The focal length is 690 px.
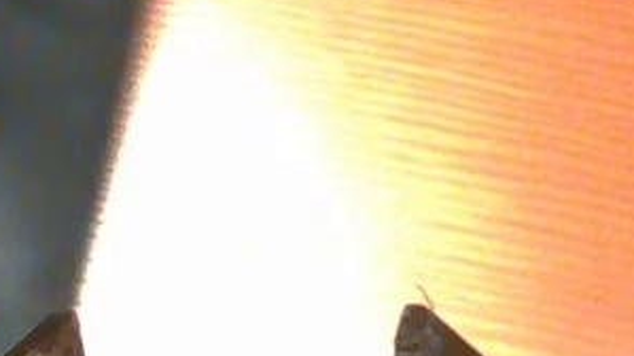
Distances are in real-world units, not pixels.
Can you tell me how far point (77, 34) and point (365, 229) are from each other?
11.4 centimetres

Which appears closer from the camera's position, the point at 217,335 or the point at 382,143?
the point at 382,143

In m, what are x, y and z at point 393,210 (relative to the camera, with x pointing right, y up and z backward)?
(0.025, -0.010, -0.236)

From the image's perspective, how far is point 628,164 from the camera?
23.6 centimetres

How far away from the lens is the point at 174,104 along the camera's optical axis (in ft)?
0.712

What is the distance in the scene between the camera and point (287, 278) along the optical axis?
0.241 m

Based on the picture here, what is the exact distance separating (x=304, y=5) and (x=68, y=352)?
0.148m

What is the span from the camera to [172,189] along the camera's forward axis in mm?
227

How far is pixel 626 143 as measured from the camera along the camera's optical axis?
23.4 centimetres

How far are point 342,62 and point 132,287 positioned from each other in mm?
106

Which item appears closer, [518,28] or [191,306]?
[518,28]

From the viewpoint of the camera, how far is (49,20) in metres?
0.204

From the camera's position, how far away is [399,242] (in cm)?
24.0

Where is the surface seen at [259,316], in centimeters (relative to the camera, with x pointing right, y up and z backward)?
(-2.1, -4.8, -24.6)

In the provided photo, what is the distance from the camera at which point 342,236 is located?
237mm

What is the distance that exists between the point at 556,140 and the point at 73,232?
0.533ft

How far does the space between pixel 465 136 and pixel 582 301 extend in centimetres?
7.4

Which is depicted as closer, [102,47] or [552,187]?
[102,47]

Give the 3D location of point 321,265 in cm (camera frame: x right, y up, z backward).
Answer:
(0.1, -3.0, -24.1)

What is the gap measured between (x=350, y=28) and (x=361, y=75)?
1.5 centimetres

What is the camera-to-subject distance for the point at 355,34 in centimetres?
21.4
